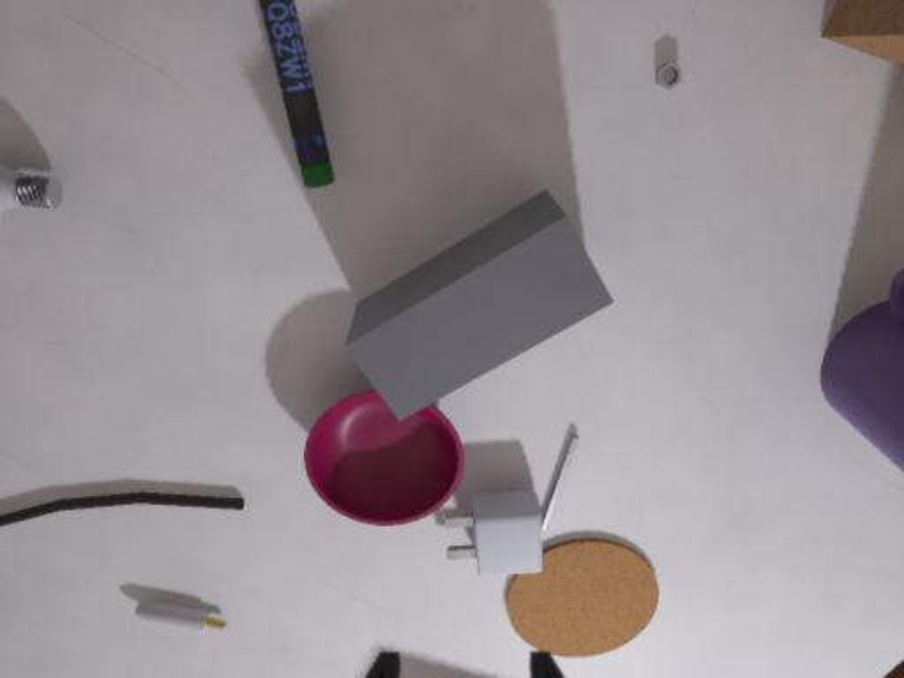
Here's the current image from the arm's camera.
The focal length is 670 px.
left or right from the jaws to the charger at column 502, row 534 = right
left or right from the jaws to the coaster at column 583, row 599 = right
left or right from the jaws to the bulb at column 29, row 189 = left
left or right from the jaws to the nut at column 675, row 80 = right
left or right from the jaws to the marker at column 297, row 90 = left
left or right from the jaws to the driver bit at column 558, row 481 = right
